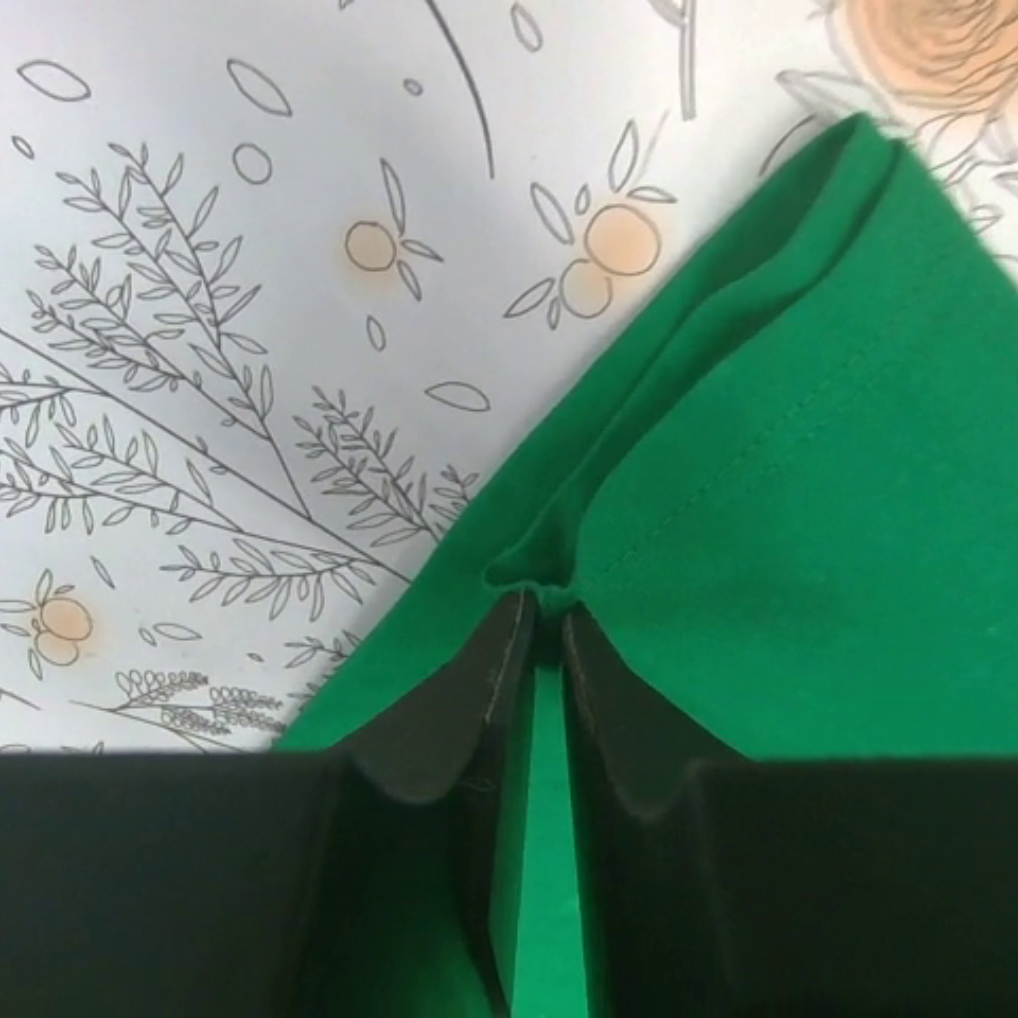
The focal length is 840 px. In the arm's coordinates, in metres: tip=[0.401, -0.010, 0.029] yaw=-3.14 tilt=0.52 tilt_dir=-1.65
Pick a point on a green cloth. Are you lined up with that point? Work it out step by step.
Green cloth: at (836, 493)
Where the gripper would land: (541, 604)
Offset right in the picture ≈ 0.055 m
Offset up in the picture ≈ 0.020 m
Picture right, in the arm's axes = (cos(yaw), sin(yaw)) = (cos(-3.14), sin(-3.14)) = (-1.000, -0.002)
Picture up, in the arm's axes = (-sin(yaw), cos(yaw)) = (0.002, -1.000)
Move = offset right * picture right + offset up * picture up = 0.055 * (-1.000, -0.002) + 0.020 * (0.002, -1.000) = (-0.055, -0.020) m
Goal = tip + move = (0.401, -0.010) + (-0.055, -0.020) = (0.346, -0.030) m
Distance to move = sqrt((-0.055)^2 + (-0.020)^2) = 0.059 m
Lined up (within 0.02 m)? 0.059 >= 0.02, so no
